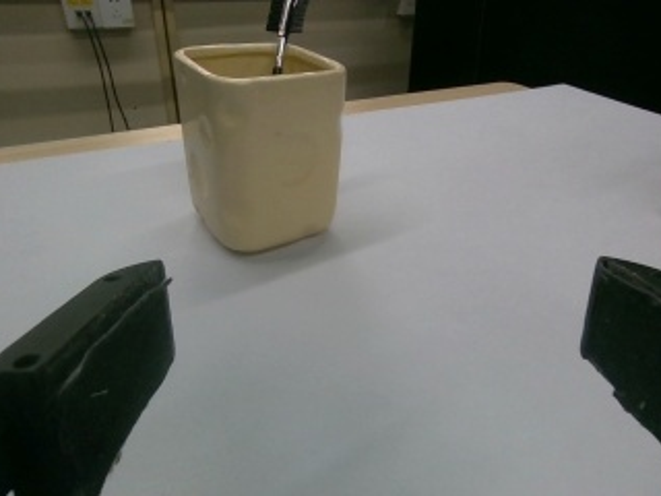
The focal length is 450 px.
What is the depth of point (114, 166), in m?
0.375
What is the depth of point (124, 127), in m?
1.405
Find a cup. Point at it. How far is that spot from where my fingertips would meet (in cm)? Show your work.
Where the fingertips would meet: at (371, 277), depth ≈ 11.4 cm
Cup: at (261, 145), depth ≈ 24.0 cm
Ahead = object depth − fingertip depth = 24.0 − 11.4 = 12.6 cm
Right of the fingertips ≈ -4.8 cm
Down from the fingertips ≈ -6.2 cm
Straight-line distance = √(ahead² + right² + down²) = √(12.6² + (-4.8)² + (-6.2)²) = 14.8 cm
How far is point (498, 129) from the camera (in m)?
0.506
